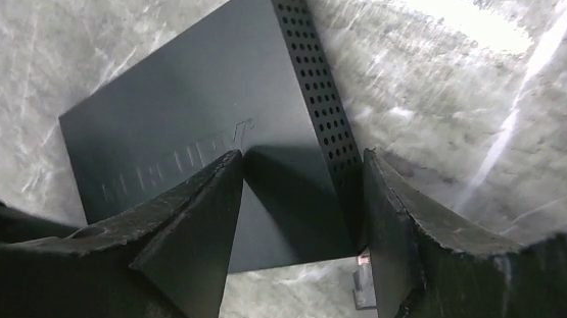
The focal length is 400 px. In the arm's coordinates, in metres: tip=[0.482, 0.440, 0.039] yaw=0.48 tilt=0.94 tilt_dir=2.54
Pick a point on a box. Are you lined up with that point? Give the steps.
Box: at (204, 135)
Where the gripper would land, going straight down: (299, 160)
Offset right in the picture ≈ -0.039 m
Offset up in the picture ≈ 0.008 m
Picture right, in the arm's axes = (cos(yaw), sin(yaw)) = (cos(0.48), sin(0.48)) = (0.887, 0.462)
Picture up, in the arm's axes = (-sin(yaw), cos(yaw)) = (-0.462, 0.887)
Move = offset right × picture right + offset up × picture up = -0.039 × (0.887, 0.462) + 0.008 × (-0.462, 0.887) = (-0.038, -0.011) m
Goal = tip + move = (0.482, 0.440) + (-0.038, -0.011) = (0.444, 0.429) m
Length of the move = √((-0.038)² + (-0.011)²) = 0.040 m
Lined up (within 0.02 m)? 0.040 ≥ 0.02, so no
